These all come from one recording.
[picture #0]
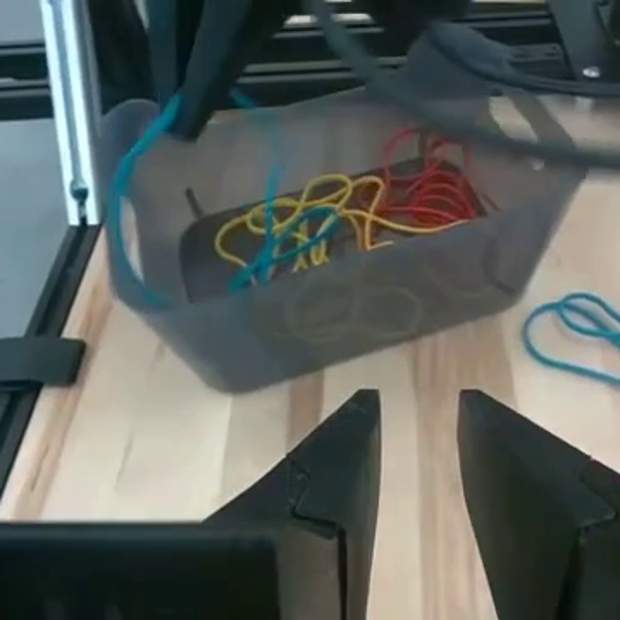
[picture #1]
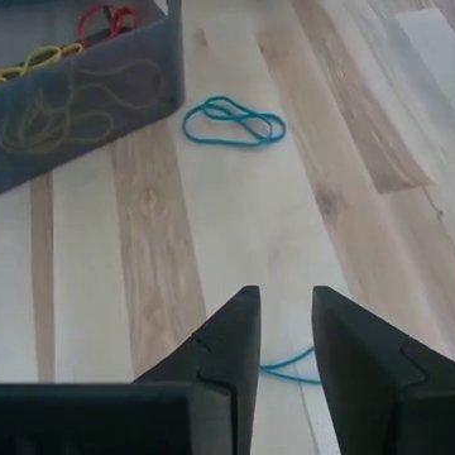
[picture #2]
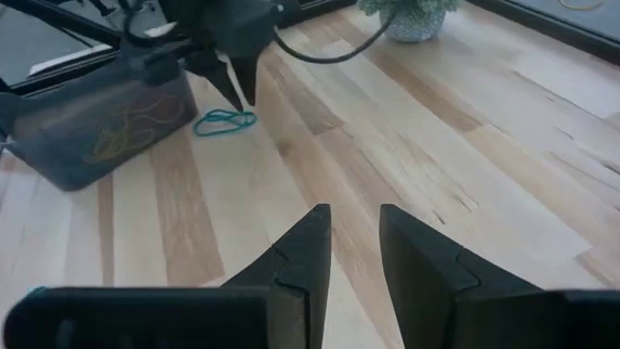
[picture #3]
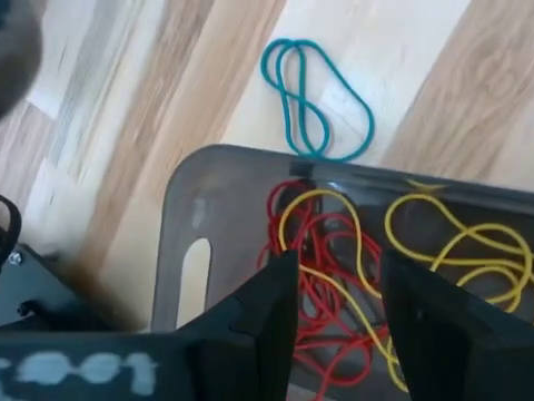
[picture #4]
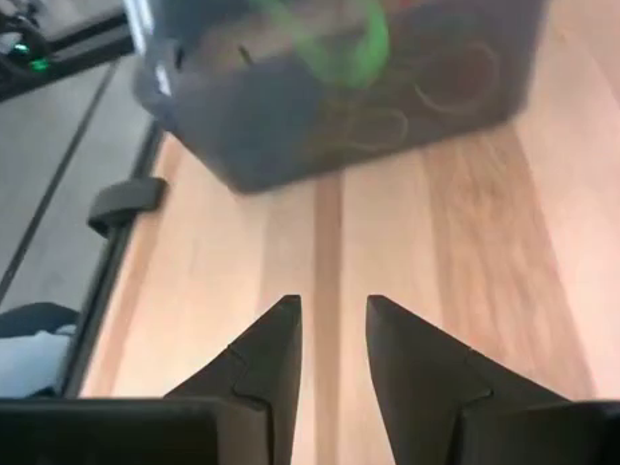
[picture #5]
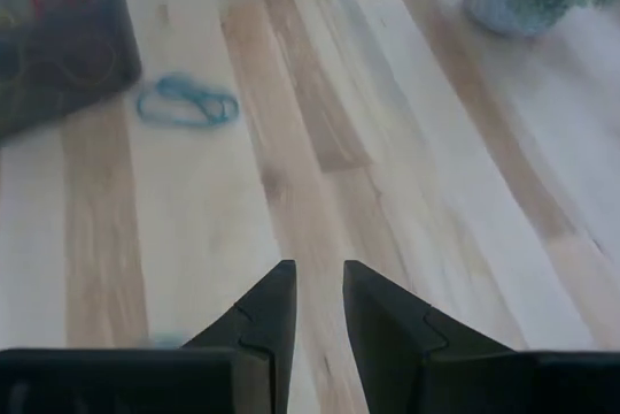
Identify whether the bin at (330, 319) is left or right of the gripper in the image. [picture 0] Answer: left
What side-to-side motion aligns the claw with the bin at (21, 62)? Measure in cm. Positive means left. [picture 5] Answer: +17.5
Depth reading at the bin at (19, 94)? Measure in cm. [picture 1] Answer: 23.9
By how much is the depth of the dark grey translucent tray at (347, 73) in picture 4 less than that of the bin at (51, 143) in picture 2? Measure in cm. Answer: 14.5
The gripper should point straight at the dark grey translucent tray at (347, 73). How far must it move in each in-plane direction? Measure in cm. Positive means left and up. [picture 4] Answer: -1.4, +5.6
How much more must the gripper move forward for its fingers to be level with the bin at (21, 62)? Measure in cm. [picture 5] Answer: 15.2
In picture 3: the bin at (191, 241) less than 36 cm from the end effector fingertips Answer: yes
